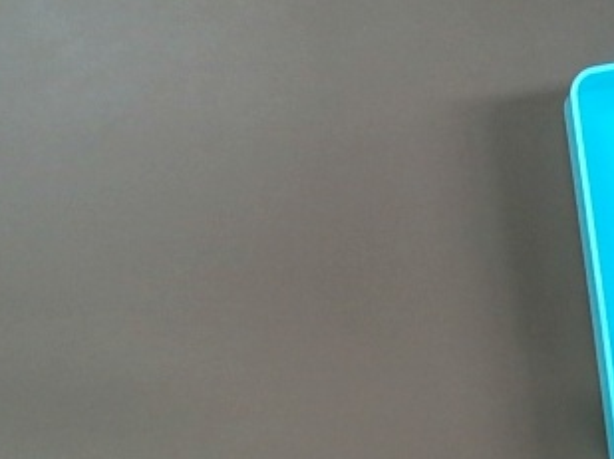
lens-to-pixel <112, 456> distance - 24.7 in
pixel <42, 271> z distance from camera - 24.2 in
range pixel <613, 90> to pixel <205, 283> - 12.9 in
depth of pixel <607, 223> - 21.0 in
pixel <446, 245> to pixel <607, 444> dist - 7.8 in
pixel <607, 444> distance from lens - 21.9 in
